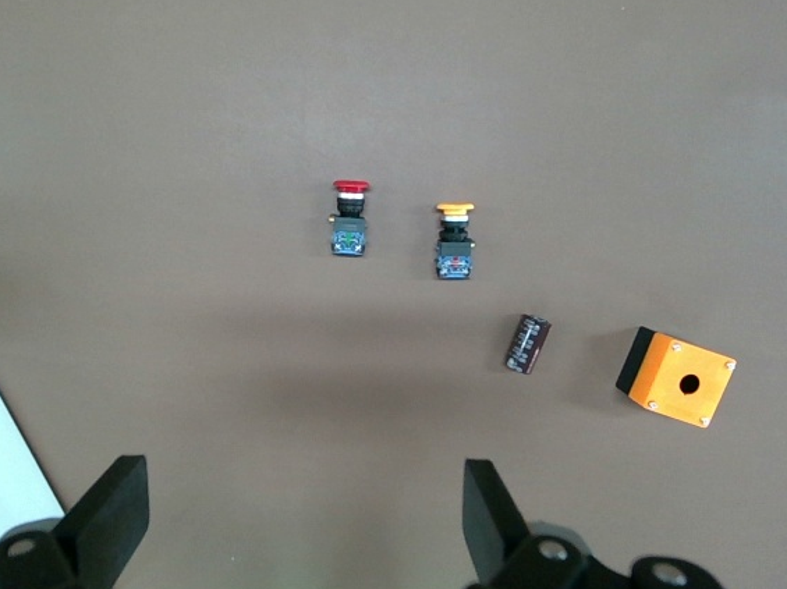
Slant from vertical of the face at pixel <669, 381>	88°
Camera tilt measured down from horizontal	79°
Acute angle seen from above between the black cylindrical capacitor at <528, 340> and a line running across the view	67°
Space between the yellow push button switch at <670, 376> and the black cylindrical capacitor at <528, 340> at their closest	0.10 m
